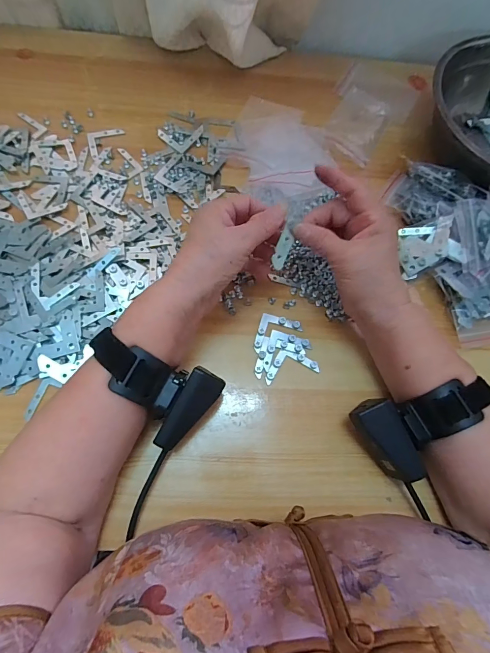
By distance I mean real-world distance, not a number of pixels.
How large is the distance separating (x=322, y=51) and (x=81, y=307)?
477 millimetres

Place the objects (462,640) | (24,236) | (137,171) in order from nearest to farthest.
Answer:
1. (462,640)
2. (24,236)
3. (137,171)

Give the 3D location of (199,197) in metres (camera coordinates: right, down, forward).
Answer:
(-0.052, -0.140, 0.410)

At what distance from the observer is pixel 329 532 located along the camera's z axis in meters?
0.211

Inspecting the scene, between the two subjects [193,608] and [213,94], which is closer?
[193,608]

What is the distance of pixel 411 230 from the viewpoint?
0.399 m

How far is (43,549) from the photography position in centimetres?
20.0

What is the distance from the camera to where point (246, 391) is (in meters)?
0.331

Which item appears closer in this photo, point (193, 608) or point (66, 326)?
point (193, 608)

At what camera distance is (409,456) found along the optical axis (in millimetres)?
284

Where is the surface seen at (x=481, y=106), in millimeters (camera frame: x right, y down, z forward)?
(310, -284, 502)

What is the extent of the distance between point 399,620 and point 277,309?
0.262m

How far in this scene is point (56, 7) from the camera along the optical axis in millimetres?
500

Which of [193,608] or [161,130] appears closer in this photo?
[193,608]

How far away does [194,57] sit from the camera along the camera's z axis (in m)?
0.499

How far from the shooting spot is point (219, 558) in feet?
0.576

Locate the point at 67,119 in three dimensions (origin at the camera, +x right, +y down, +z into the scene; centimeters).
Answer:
(-21.2, -24.3, 44.3)

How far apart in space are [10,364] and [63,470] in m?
0.143

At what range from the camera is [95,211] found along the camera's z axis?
389 millimetres

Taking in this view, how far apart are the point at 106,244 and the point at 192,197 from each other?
10.9 centimetres

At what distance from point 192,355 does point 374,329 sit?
164 mm

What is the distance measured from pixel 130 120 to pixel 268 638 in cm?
51.1

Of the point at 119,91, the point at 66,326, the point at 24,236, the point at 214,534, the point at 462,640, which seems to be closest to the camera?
the point at 462,640
